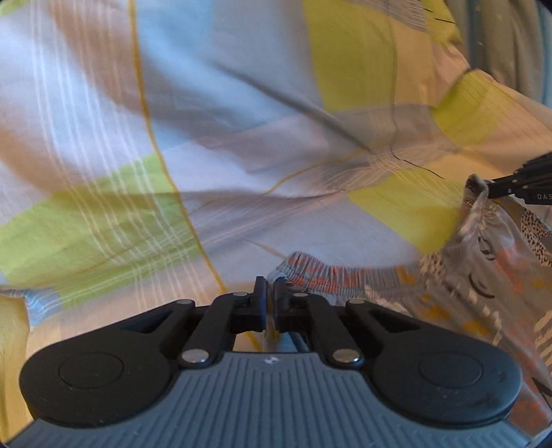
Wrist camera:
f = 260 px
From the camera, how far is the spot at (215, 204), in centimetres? 21.5 centimetres
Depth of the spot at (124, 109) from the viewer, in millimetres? 137 millimetres
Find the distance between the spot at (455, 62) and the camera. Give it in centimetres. 36.2 centimetres
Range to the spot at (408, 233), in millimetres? 239 millimetres
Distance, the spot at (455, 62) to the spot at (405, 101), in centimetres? 22.3 centimetres
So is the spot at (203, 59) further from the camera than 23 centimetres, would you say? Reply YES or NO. NO
